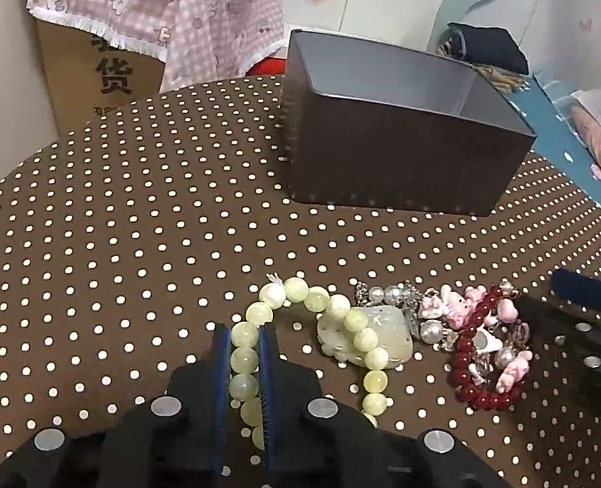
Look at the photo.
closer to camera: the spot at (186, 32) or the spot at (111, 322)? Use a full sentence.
Depth-wise, of the spot at (186, 32) and the spot at (111, 322), the nearer is the spot at (111, 322).
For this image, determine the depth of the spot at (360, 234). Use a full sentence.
The depth at the spot at (360, 234) is 8 in.
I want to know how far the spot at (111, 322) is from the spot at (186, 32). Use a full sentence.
The actual distance between the spot at (111, 322) and the spot at (186, 32) is close to 27 in.
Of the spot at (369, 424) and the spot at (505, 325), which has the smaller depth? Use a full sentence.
Looking at the spot at (369, 424) and the spot at (505, 325), what sits nearer the lens is the spot at (369, 424).
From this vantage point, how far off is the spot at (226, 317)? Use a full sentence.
In camera coordinates, the spot at (226, 317) has a depth of 6 in.
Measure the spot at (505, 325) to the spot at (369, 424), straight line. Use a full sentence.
The Euclidean distance from the spot at (505, 325) to the spot at (369, 424) measures 6 in.
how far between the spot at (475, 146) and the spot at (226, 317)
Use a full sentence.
The distance of the spot at (475, 146) from the spot at (226, 317) is about 6 in.
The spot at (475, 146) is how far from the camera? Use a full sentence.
The spot at (475, 146) is at a depth of 7 in.
